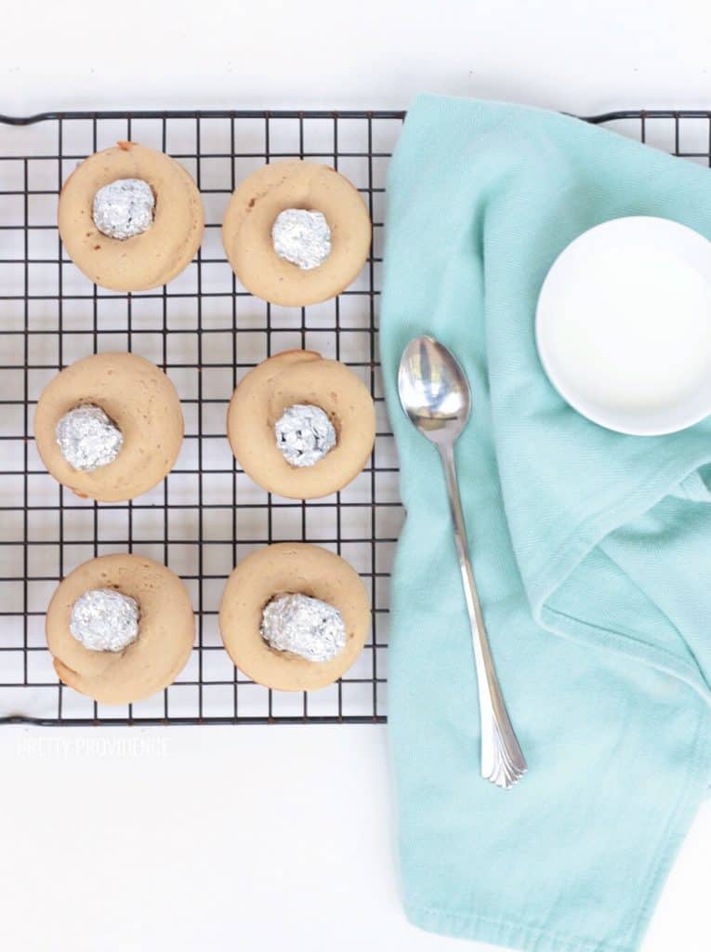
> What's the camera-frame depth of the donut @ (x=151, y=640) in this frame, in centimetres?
53.7
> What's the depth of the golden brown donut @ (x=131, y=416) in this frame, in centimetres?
53.4
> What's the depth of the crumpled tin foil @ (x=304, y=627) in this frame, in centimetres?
52.7
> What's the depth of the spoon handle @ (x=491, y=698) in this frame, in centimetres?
56.6
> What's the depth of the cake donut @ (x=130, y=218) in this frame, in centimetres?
53.0
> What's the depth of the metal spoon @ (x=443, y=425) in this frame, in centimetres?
56.7
